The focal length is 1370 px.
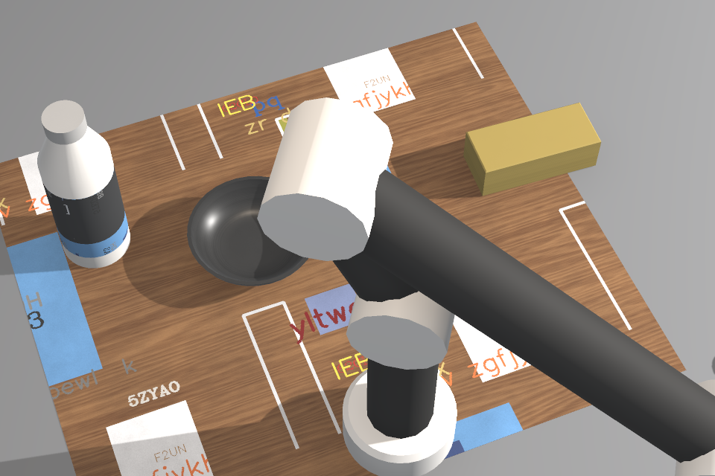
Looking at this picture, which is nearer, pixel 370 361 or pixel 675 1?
pixel 370 361

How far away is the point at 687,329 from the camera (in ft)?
3.44

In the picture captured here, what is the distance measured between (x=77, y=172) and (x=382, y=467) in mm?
302

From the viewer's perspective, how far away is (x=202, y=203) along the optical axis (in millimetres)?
1081

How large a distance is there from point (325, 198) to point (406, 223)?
2.33 inches

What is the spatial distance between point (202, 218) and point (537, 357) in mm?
372

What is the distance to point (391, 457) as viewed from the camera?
949 millimetres

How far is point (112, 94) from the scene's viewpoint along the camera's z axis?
3.859 feet

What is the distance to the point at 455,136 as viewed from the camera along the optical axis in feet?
3.78

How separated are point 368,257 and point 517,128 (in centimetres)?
37.6

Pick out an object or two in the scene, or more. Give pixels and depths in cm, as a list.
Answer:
- bowl (237, 236): 108.9 cm
- block (531, 149): 110.2 cm

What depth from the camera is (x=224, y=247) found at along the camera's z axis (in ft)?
3.55

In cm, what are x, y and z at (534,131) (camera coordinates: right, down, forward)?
(14.4, -8.7, 111.2)

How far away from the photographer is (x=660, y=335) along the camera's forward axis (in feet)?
3.42

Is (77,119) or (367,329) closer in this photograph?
(367,329)

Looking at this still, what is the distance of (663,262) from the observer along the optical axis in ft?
3.55

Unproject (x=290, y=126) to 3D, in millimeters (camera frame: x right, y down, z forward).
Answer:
(-37, -62, 761)

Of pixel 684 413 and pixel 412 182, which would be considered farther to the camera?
pixel 412 182
